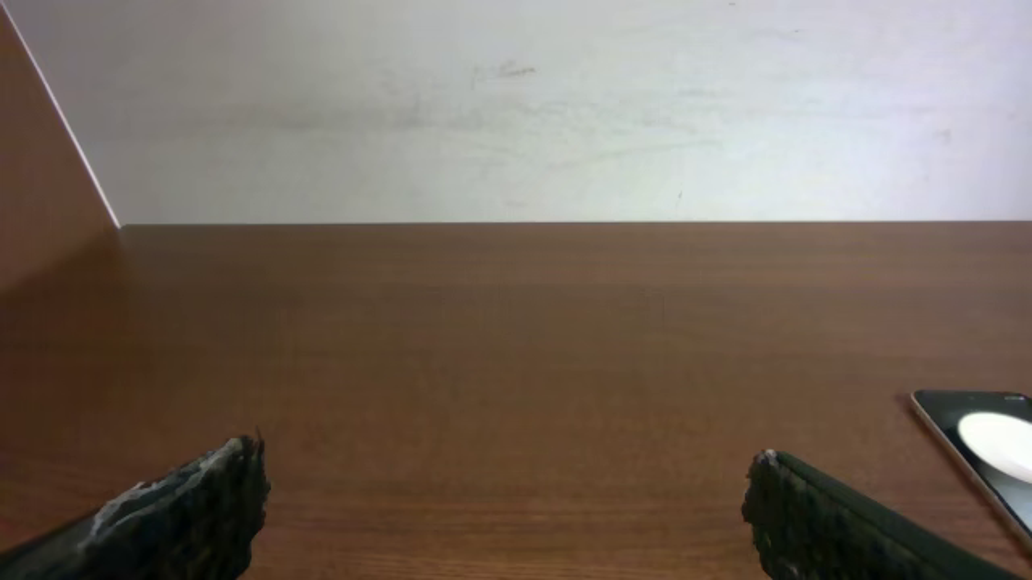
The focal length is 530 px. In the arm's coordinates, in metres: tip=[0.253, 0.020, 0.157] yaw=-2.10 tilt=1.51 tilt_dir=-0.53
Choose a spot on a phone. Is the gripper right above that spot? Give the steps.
Phone: at (944, 408)
Where the gripper would land: below the picture
Offset right in the picture ≈ 0.271 m
Offset up in the picture ≈ 0.187 m
Picture right, in the arm's axes = (cos(yaw), sin(yaw)) = (cos(-2.10), sin(-2.10)) = (-0.505, -0.863)
Picture up, in the arm's axes = (-sin(yaw), cos(yaw)) = (0.863, -0.505)
Move = offset right × picture right + offset up × picture up = 0.271 × (-0.505, -0.863) + 0.187 × (0.863, -0.505) = (0.025, -0.328) m
New position = tip + move = (0.253, 0.020) + (0.025, -0.328) = (0.278, -0.308) m
Distance to move = √(0.025² + (-0.328)²) = 0.329 m
Lined up (within 0.02 m)? 0.329 ≥ 0.02, so no
